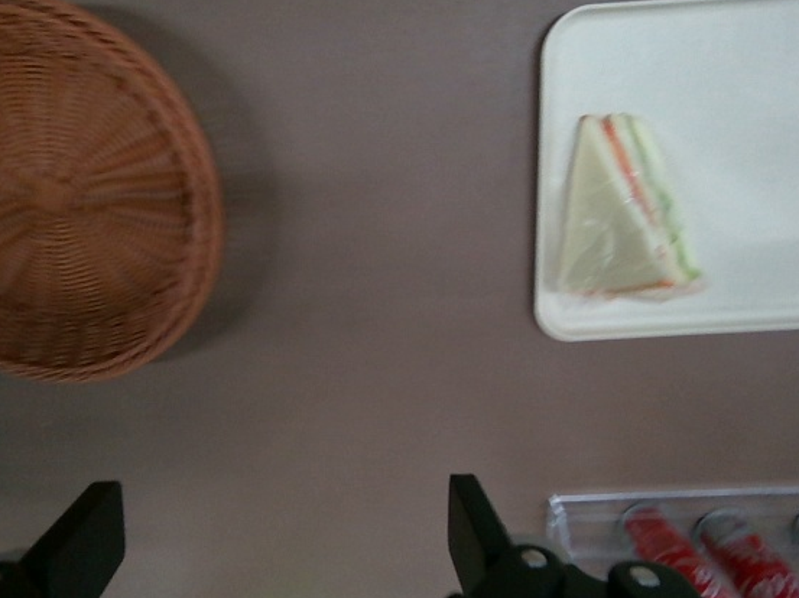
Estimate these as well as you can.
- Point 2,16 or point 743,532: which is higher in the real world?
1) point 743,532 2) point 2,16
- 2
